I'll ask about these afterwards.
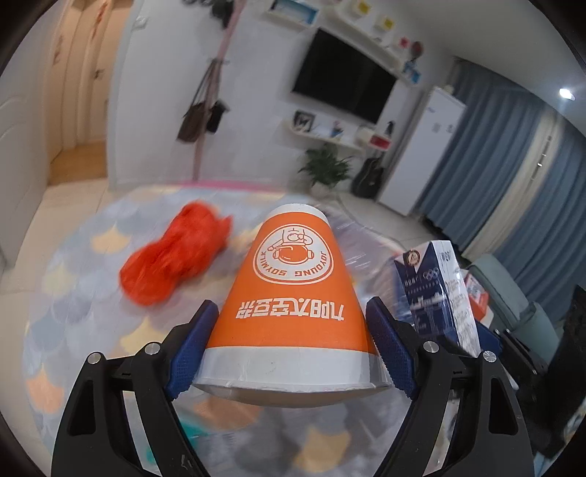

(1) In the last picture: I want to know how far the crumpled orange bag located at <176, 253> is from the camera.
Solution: 7.9 inches
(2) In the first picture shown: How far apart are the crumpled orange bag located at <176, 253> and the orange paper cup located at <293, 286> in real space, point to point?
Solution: 6.0 inches
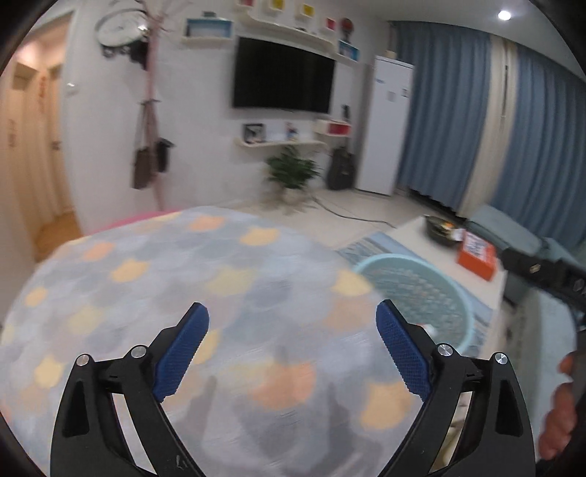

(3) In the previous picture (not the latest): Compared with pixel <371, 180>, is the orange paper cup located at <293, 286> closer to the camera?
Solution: Yes
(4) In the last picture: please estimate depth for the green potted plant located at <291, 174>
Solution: 75.8 inches
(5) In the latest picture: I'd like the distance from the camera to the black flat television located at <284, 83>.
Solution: 61.9 inches
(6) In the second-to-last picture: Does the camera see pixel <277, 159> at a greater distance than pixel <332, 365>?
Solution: Yes
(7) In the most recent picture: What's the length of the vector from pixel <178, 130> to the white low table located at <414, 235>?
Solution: 66.9 inches
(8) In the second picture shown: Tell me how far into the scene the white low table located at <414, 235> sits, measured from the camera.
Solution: 42.2 inches
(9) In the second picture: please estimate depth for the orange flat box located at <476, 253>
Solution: 33.5 inches
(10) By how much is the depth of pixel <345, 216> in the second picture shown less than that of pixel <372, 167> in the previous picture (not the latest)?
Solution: 16.1 inches
